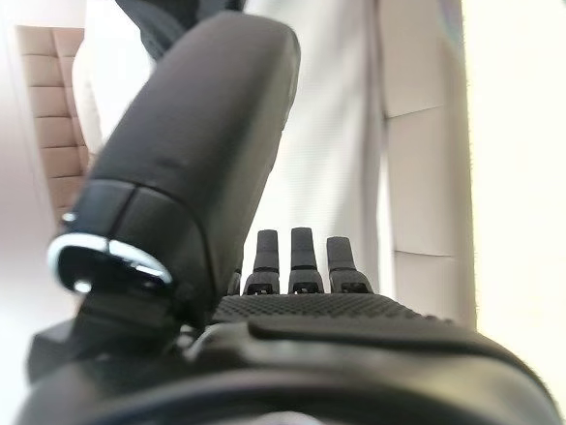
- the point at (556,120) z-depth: 0.554 metres
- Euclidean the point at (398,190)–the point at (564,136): 0.307 metres
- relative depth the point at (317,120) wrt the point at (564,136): -0.093 metres
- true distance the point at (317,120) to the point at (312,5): 0.157 metres
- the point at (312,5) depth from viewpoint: 0.429 metres
